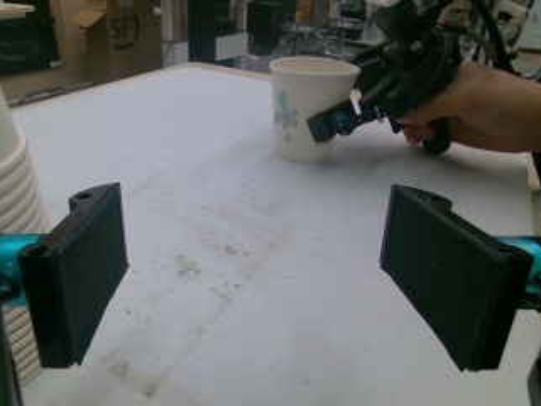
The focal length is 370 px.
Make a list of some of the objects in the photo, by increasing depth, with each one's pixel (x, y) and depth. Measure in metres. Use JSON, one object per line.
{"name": "white floral paper cup", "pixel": [303, 88], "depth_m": 0.302}
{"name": "brown cardboard box", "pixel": [122, 38], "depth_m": 2.397}

